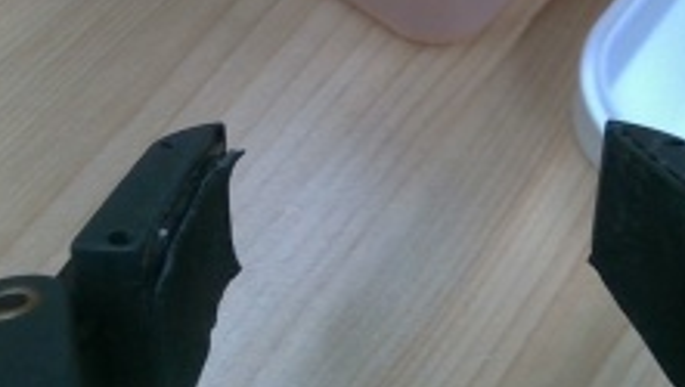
How far does the spot at <481, 376> lie from the point of view of this shot in m? Digits only.
=> 0.17
what is distance of the spot at <172, 54> to the camera
Measure in m. Digits only.
=> 0.20
How far back from the lens is the spot at <534, 332> in m? Digits only.
=> 0.17
At what distance from the camera does the spot at <481, 178> appear in m? Digits only.
=> 0.18
